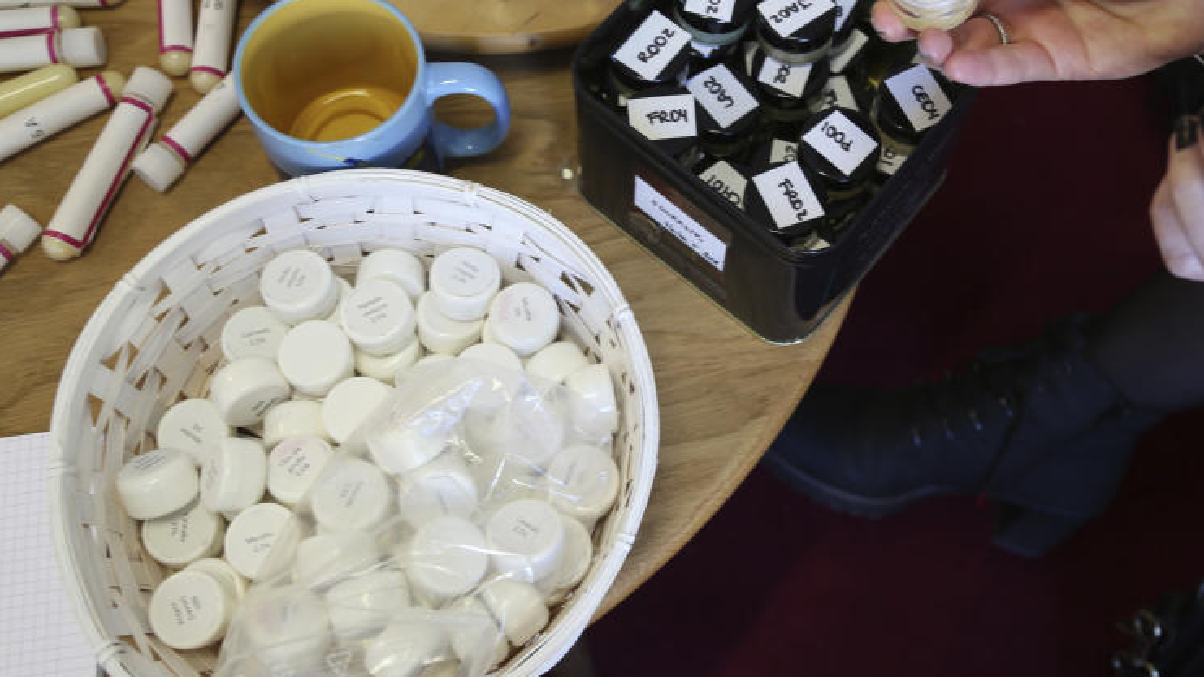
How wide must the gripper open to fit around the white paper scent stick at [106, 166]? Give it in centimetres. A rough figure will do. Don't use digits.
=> Two centimetres.
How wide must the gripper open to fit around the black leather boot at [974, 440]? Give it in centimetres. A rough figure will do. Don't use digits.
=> Eleven centimetres.
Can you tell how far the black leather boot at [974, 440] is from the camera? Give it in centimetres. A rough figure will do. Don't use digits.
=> Ninety-four centimetres.
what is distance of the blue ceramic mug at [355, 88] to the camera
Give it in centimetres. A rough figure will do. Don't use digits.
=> Sixty-five centimetres.
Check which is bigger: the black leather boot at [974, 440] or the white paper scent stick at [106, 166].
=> The black leather boot.
